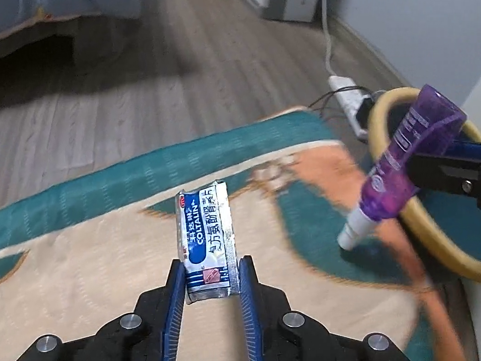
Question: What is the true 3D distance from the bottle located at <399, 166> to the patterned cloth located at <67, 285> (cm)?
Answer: 23 cm.

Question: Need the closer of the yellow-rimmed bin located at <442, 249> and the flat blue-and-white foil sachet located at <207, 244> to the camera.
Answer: The flat blue-and-white foil sachet.

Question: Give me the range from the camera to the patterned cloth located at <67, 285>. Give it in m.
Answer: 0.18 m.

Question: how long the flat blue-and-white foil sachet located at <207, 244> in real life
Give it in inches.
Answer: 2 in.

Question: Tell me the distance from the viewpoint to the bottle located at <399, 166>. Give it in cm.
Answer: 13 cm.

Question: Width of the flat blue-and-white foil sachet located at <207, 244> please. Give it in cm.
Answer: 3 cm.

